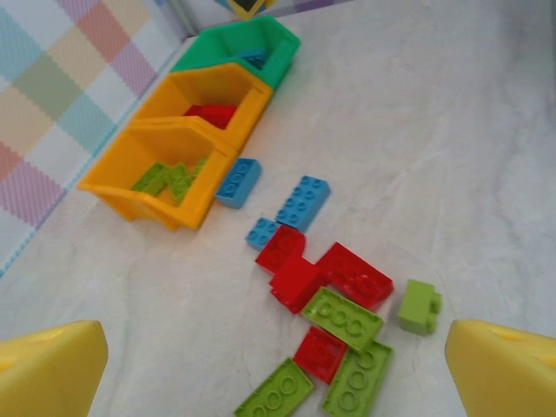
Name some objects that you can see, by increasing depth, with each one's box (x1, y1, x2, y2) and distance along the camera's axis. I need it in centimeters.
- green toy brick: [321, 341, 394, 417]; 24.8 cm
- green toy brick: [398, 280, 441, 335]; 24.8 cm
- red toy brick: [294, 327, 347, 385]; 26.6 cm
- green toy brick: [235, 358, 314, 417]; 27.2 cm
- green toy brick: [302, 287, 383, 352]; 27.3 cm
- red toy brick: [316, 242, 394, 310]; 28.8 cm
- red toy brick: [270, 255, 328, 314]; 29.9 cm
- red toy brick: [255, 225, 306, 274]; 34.1 cm
- blue toy brick: [246, 217, 279, 251]; 36.4 cm
- blue toy brick: [275, 175, 330, 233]; 36.6 cm
- blue toy brick: [215, 158, 261, 208]; 41.2 cm
- green toy brick: [165, 163, 194, 203]; 46.6 cm
- green toy brick: [131, 162, 168, 195]; 48.4 cm
- orange plastic bin: [78, 120, 237, 229]; 50.4 cm
- red toy brick: [183, 105, 236, 129]; 50.5 cm
- orange plastic bin: [131, 63, 272, 152]; 51.0 cm
- blue toy brick: [236, 48, 268, 70]; 56.9 cm
- green plastic bin: [172, 16, 301, 91]; 60.8 cm

